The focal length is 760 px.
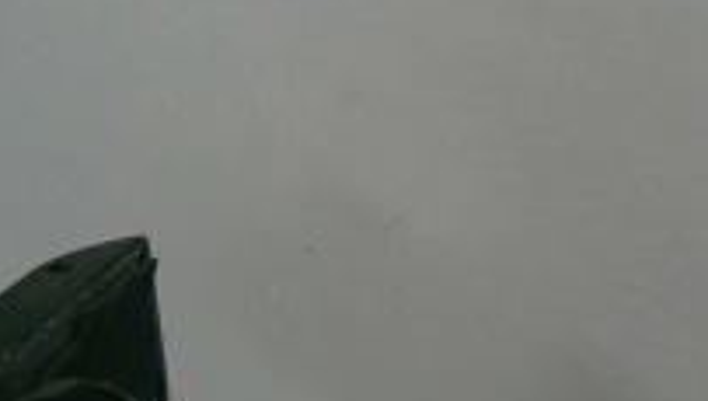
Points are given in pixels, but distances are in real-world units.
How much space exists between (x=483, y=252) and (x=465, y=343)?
0.81 inches

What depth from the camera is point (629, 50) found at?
0.584ft

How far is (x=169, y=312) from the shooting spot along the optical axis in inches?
6.82

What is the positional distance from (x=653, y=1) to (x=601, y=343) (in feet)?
0.294

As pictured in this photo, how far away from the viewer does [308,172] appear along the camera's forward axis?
0.182 m

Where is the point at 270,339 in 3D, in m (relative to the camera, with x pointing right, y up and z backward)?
(-0.017, -0.030, -0.165)

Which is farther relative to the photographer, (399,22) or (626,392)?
(399,22)

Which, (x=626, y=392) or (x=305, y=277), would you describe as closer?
(x=626, y=392)

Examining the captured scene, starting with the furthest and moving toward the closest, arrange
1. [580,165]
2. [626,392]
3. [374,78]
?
[374,78], [580,165], [626,392]

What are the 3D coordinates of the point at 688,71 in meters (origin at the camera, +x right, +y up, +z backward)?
(0.079, 0.031, -0.172)

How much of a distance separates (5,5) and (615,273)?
18.4 centimetres

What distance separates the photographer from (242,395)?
16.1cm

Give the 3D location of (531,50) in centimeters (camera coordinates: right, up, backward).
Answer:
(4.4, 3.7, -18.4)

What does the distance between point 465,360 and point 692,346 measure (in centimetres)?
4.6

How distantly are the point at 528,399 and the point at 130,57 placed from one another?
0.136m

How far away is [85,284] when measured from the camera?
0.083 m

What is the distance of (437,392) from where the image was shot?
15.1cm

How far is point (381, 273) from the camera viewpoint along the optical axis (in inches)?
6.53

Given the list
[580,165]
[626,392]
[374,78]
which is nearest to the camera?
[626,392]

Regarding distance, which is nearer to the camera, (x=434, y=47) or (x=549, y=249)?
(x=549, y=249)

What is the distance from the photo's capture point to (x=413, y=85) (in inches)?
7.36

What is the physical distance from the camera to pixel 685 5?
18.0cm

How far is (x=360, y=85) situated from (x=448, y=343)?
0.070m
